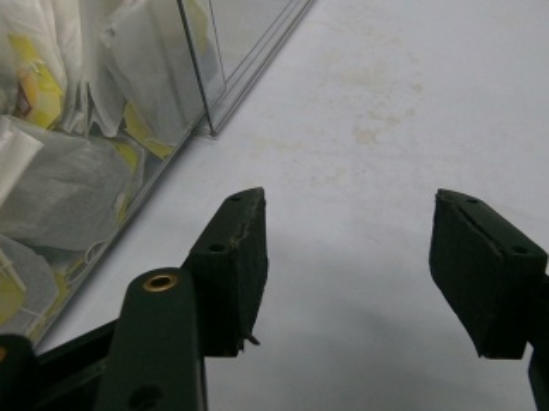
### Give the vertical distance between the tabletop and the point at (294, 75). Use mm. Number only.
0

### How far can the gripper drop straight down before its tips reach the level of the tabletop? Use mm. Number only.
29

